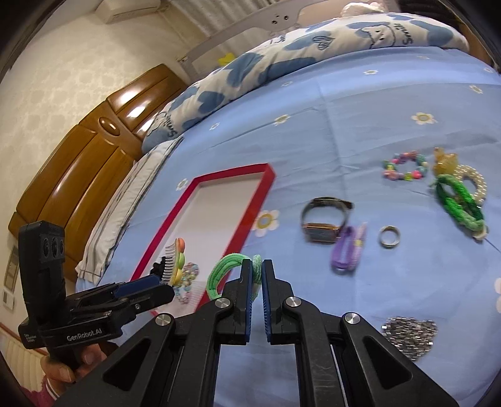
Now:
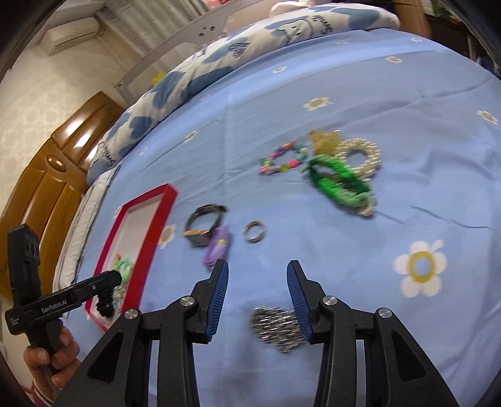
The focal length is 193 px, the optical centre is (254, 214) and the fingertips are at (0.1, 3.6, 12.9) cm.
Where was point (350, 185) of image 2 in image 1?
[469, 210]
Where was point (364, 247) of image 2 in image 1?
[478, 268]
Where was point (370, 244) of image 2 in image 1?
[481, 265]
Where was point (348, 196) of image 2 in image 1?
[470, 220]
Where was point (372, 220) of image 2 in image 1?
[482, 244]
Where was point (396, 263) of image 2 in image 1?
[495, 284]
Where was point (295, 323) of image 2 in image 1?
[425, 332]
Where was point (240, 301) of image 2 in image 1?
[377, 309]
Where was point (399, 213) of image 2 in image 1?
[497, 243]
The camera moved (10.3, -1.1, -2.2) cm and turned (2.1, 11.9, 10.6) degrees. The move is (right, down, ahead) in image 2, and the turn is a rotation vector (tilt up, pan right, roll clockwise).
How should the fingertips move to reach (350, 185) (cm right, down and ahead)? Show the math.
Same point in image 1: (469, 210)
Lens distortion: too large to triangulate
Depth ≈ 16.4 cm
Right of the camera ≈ 9.1 cm
Down from the camera ≈ -2.7 cm
From the fingertips = (right, down, depth) - fingertips = (9.1, -2.7, 16.4) - (0.1, 3.6, 12.9) = (9.0, -6.3, 3.5) cm
If I closed now, would that point be between the fingertips? no
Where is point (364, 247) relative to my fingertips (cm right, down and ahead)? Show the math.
Same point in image 1: (478, 268)
Lens distortion: too large to triangulate
Depth ≈ 14.0 cm
Right of the camera ≈ 9.1 cm
Down from the camera ≈ 2.7 cm
From the fingertips = (right, down, depth) - fingertips = (9.1, 2.7, 14.0) - (0.1, 3.6, 12.9) = (9.0, -0.9, 1.1) cm
If I closed now, would that point be between the fingertips? no
